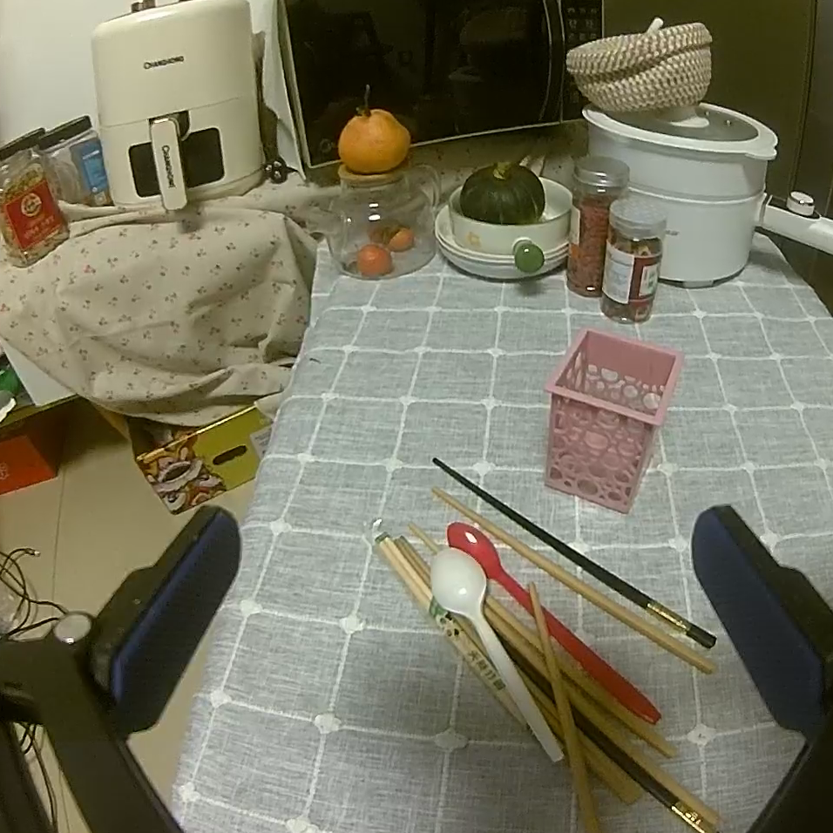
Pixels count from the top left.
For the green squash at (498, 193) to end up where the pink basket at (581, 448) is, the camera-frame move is 0.039 m right, 0.244 m down and 0.231 m back.
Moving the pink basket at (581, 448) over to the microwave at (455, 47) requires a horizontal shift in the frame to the left.
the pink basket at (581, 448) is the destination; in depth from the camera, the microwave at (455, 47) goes closer
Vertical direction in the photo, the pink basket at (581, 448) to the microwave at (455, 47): up.
